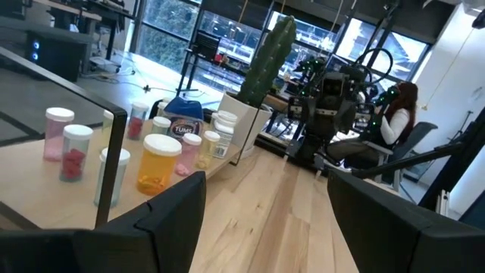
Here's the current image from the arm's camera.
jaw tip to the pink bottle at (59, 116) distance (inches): 11.2
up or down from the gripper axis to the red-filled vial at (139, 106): down
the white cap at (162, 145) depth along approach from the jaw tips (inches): 7.1
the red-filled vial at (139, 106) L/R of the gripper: left
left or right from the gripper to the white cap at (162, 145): left
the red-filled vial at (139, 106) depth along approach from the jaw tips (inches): 12.0
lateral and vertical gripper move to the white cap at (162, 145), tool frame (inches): left by 4.3, down by 2.1
